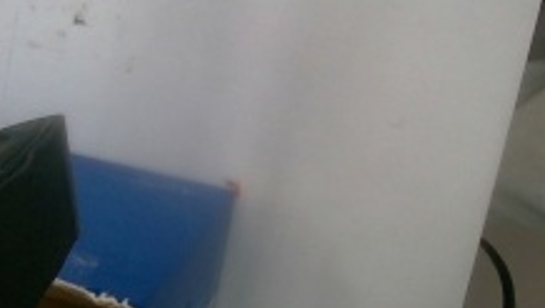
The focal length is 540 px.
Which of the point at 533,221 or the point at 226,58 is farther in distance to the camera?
the point at 533,221

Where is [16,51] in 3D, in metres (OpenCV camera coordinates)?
(-0.156, -0.062, 0.323)

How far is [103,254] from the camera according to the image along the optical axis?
0.198 metres

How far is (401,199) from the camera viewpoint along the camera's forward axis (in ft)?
1.030

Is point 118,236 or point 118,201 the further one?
point 118,201

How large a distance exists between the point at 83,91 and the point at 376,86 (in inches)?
6.80

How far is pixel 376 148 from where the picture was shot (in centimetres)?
31.1

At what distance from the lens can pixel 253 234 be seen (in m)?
0.325

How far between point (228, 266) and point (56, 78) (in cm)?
15.4

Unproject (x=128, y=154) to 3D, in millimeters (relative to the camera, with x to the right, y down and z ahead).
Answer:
(-86, 0, 326)

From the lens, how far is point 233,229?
0.326 meters

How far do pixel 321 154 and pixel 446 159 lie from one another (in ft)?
0.231

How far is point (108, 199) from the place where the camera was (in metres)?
0.260

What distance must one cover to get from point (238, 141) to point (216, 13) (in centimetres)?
7.5

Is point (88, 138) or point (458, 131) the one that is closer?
point (458, 131)

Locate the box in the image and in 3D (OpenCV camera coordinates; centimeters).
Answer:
(148,234), at (-5.1, 3.3, 22.6)

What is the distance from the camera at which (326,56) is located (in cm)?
30.6

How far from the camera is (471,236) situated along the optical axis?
1.029 feet
